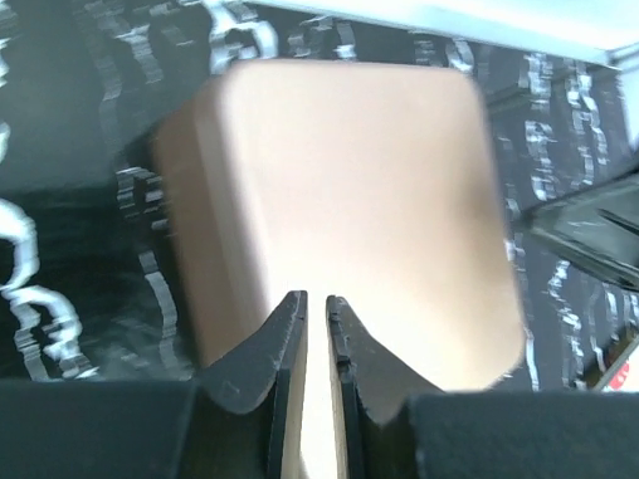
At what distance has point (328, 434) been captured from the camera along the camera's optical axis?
0.179 m

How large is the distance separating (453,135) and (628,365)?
17.01 inches

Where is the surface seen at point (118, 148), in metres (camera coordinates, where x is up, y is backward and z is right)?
(0.041, -0.224, -0.091)

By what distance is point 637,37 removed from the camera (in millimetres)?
631

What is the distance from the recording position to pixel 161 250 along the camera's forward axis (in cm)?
23.1

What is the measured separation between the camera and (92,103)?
218 mm

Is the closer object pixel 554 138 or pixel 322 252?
pixel 322 252

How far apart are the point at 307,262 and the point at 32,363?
4.58 inches

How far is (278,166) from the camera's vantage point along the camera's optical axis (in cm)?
19.5

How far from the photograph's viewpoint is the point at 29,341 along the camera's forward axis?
194 millimetres

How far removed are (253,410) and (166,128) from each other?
0.185 metres

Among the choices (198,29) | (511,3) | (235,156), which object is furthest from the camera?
(511,3)

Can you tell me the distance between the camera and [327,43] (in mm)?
314

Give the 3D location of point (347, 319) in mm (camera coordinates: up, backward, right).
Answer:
(-20, -120, 7)

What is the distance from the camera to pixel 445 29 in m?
0.403

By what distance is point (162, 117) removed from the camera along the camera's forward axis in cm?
23.9

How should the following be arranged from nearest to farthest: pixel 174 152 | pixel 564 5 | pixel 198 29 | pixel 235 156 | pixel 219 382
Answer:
1. pixel 219 382
2. pixel 235 156
3. pixel 174 152
4. pixel 198 29
5. pixel 564 5

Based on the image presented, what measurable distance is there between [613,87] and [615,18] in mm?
120

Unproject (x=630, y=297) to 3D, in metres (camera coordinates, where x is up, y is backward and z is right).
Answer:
(-0.072, -0.600, 0.387)

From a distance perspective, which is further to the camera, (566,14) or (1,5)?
(566,14)

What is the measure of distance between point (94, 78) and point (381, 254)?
0.498ft

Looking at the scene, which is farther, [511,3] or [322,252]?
[511,3]

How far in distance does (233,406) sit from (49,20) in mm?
213
